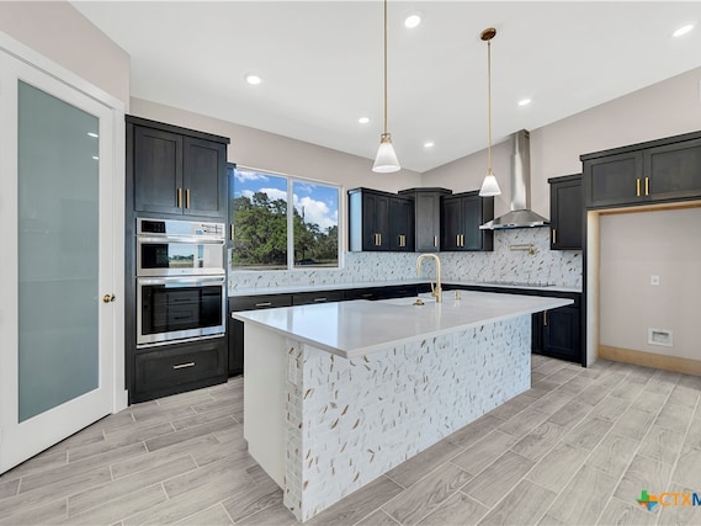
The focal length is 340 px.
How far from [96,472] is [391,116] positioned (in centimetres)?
443

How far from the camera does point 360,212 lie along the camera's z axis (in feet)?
17.3

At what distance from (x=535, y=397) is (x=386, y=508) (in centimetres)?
211

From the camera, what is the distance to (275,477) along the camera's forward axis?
1.87 metres

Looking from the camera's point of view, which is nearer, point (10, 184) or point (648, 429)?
point (10, 184)

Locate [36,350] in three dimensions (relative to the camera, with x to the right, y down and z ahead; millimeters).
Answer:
(-2113, 587, 2236)

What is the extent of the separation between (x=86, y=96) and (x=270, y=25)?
4.99 feet

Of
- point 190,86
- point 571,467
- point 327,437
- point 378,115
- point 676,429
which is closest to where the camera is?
point 327,437

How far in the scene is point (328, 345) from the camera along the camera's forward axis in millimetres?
1383

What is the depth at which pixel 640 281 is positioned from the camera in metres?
4.16

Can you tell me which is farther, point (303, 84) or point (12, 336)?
point (303, 84)

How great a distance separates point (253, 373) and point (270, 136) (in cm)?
348

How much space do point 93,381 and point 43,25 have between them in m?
2.55

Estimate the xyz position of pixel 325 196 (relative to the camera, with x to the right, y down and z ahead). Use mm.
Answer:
(-393, -1054, 5305)

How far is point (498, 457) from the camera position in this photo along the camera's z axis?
220 cm

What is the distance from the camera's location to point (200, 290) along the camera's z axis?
3.24 meters

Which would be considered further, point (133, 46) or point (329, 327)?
point (133, 46)

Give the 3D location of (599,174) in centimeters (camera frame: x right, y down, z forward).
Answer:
(294, -105, 399)

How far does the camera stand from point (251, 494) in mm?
1821

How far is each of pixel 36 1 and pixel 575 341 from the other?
590cm

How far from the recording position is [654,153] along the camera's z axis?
3576mm

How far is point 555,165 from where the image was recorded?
488cm

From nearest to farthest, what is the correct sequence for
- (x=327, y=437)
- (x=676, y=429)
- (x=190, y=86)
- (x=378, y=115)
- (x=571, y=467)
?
(x=327, y=437) → (x=571, y=467) → (x=676, y=429) → (x=190, y=86) → (x=378, y=115)
